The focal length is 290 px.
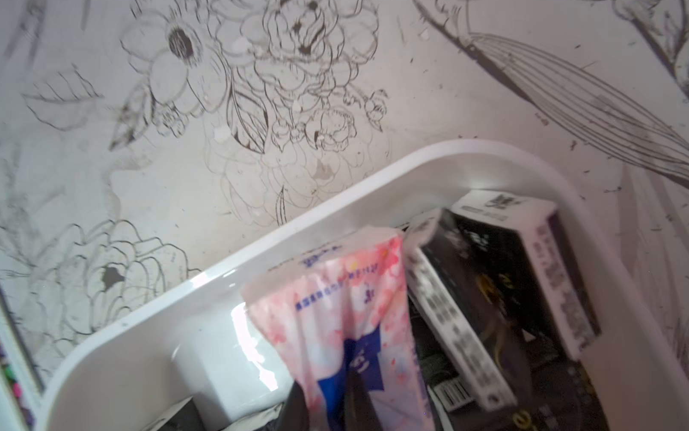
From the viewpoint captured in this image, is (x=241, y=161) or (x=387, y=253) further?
(x=241, y=161)

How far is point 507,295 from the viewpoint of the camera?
0.131 meters

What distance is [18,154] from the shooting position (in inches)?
7.41

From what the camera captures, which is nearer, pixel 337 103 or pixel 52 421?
pixel 52 421

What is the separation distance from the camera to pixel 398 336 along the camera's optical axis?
0.288 ft

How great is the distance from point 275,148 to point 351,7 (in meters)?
0.100

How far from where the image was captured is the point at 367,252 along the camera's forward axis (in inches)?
3.36

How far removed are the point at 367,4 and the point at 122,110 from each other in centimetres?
17.8

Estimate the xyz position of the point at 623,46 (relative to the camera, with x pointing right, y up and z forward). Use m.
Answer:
(0.170, 0.096, 0.191)

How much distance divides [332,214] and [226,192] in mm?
100

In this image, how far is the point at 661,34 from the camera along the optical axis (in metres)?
0.191

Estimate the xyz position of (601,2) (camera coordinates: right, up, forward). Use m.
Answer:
(0.159, 0.123, 0.194)

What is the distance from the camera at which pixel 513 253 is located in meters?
0.116

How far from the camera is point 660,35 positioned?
19.1cm

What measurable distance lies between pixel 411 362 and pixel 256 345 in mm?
116

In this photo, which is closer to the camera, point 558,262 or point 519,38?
point 558,262

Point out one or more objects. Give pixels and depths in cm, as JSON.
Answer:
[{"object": "pink-and-white packet", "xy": [345, 312], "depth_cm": 8.4}]

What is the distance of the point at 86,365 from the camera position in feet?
0.379
